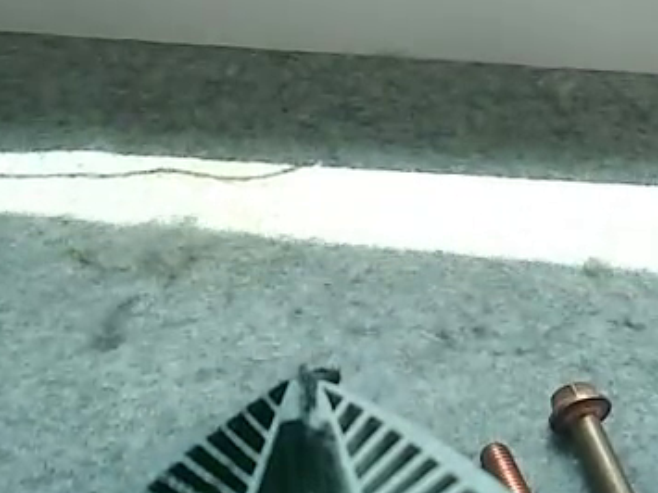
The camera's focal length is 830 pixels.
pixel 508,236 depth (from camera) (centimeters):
35.3
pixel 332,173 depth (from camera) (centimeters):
38.2
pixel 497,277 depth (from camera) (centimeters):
33.2
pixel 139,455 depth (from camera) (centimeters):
26.0
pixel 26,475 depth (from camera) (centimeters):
25.3
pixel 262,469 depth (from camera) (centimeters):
11.1
